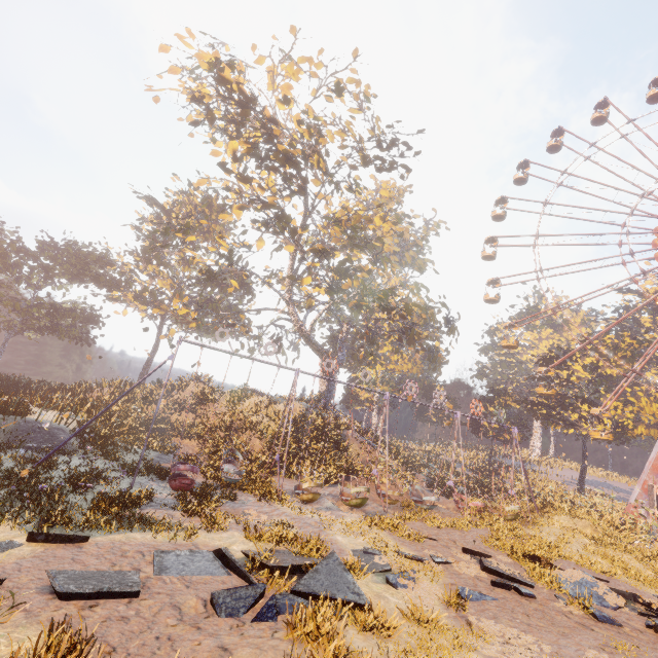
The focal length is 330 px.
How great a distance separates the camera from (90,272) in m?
44.4

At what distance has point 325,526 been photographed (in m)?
12.7

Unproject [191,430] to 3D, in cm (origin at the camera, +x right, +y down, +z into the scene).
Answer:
(-1005, 742, 2409)

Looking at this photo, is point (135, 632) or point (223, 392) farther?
point (223, 392)

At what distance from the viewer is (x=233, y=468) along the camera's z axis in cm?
1738

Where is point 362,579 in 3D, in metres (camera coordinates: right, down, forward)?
(0.92, 6.89, 9.05)

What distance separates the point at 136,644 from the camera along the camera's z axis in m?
5.23

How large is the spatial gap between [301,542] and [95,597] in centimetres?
543

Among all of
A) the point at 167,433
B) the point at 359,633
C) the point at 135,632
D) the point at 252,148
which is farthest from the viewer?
the point at 167,433

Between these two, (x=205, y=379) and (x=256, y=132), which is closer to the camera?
(x=256, y=132)

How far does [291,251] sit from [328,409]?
16114 millimetres

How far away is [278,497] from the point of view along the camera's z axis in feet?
49.3

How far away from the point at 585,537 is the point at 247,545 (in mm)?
21201

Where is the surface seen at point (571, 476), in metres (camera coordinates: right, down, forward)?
(38.06, 23.19, 51.72)

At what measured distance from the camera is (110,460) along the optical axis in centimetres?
1567

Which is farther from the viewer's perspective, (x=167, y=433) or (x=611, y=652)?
(x=167, y=433)

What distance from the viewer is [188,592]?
6832 millimetres

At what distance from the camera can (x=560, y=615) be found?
371 inches

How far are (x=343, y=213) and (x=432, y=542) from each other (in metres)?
22.7

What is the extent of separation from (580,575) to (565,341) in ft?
256

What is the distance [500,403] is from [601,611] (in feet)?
138

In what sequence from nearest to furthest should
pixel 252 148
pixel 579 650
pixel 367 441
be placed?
pixel 579 650
pixel 252 148
pixel 367 441

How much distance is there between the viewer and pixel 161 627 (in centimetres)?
571
